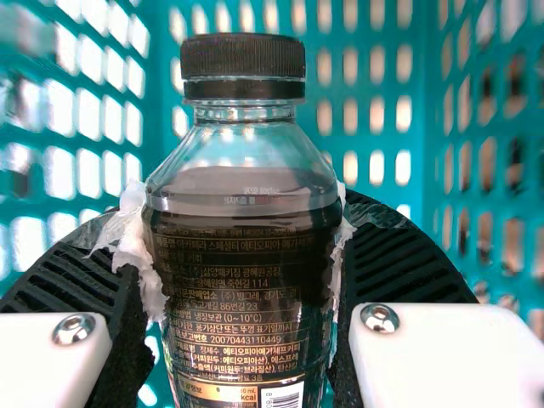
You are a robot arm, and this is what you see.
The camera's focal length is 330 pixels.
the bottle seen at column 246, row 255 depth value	8.7 cm
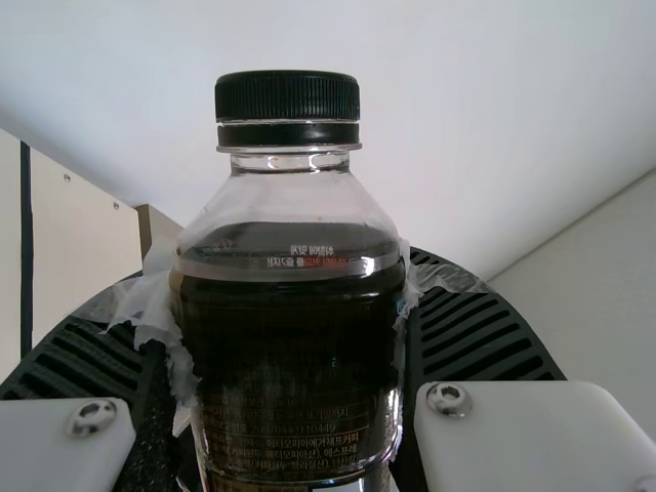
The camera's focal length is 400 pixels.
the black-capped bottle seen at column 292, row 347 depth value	8.6 cm
